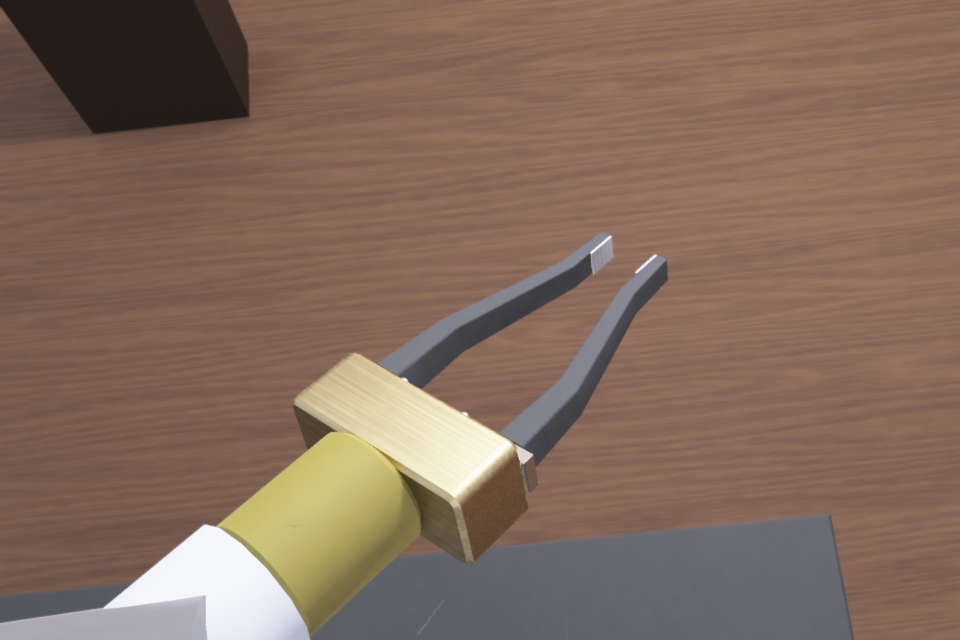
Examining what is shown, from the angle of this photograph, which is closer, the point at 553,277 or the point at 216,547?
the point at 216,547

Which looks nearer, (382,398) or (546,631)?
(382,398)

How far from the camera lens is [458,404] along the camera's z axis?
1.663 metres

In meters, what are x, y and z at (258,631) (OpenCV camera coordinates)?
(-0.076, 0.107, 0.430)

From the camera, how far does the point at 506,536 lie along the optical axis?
159.7cm

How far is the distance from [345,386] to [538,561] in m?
0.307

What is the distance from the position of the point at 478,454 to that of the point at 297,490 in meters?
0.068

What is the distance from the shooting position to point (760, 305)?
5.519 feet

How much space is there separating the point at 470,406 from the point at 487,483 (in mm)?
1198

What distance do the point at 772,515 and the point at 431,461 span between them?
1.195 m

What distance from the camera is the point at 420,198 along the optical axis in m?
1.774

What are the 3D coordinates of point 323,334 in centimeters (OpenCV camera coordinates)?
(-21.4, 2.0, 171.1)

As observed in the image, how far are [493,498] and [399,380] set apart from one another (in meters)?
0.067

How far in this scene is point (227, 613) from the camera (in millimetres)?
427

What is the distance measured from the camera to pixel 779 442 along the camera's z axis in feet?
5.298

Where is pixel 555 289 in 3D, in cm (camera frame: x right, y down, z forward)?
(3.4, -1.4, 56.7)

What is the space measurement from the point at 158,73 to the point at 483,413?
64.2cm

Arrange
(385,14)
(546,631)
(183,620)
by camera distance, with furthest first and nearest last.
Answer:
(385,14) → (546,631) → (183,620)

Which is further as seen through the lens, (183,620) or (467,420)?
(467,420)

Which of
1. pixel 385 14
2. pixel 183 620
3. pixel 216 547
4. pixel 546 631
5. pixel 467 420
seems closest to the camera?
pixel 183 620

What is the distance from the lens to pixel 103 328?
1737 millimetres

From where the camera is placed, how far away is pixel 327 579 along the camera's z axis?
450 millimetres

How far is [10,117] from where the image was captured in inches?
73.57
